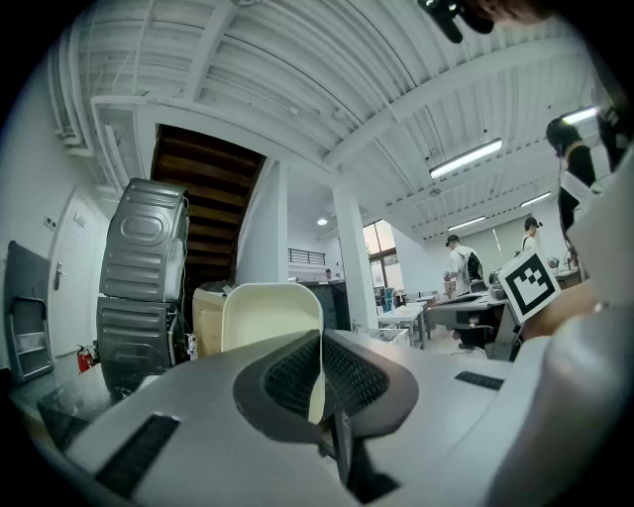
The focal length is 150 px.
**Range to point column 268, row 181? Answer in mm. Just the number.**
1762

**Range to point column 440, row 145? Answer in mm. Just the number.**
1478

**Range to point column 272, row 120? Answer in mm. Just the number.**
1259

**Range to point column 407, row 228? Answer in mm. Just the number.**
3936

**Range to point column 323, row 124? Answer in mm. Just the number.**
1387

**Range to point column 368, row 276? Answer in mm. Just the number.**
1649

